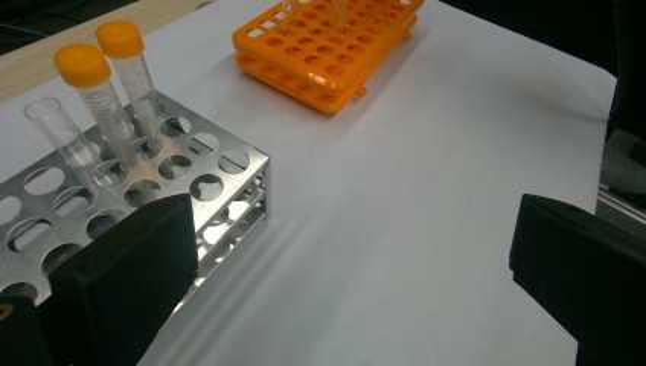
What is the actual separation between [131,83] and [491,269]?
28.8cm

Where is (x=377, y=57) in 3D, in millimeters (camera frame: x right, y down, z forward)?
(59, -138, 362)

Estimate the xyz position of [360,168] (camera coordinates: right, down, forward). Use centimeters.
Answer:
(3.4, -1.4, 30.6)

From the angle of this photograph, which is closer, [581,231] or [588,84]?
[581,231]

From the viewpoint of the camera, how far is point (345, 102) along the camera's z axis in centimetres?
32.6

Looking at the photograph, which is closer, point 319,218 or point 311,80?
point 319,218

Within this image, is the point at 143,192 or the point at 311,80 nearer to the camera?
the point at 143,192

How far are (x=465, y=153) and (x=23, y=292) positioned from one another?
0.346 metres

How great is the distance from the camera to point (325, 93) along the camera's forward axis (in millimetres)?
302

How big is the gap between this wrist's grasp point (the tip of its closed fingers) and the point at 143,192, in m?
0.128

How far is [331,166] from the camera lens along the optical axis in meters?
0.303

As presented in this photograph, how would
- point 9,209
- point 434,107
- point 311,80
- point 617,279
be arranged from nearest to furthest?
point 617,279 < point 9,209 < point 311,80 < point 434,107

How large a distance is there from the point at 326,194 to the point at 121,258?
228 millimetres

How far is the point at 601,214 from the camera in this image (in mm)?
1228

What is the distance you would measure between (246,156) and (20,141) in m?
0.215

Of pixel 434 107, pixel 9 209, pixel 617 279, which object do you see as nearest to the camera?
pixel 617 279

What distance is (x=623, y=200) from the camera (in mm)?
1202

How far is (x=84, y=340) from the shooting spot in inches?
2.16

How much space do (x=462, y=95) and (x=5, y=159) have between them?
444mm

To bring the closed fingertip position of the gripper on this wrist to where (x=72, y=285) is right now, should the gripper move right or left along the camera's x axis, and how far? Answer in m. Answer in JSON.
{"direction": "left", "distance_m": 0.050}

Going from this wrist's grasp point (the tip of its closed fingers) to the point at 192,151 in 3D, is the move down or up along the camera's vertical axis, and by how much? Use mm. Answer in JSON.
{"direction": "up", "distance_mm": 27}

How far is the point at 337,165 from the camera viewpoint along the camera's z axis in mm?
305

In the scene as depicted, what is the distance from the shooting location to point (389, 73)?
39.3 centimetres

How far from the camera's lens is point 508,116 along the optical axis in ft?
1.238

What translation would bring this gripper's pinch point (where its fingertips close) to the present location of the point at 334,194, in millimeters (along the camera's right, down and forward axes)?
(0, 2, 173)

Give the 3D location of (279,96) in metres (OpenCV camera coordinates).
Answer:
(-0.046, -0.090, 0.345)

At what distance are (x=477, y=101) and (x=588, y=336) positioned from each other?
0.364 metres
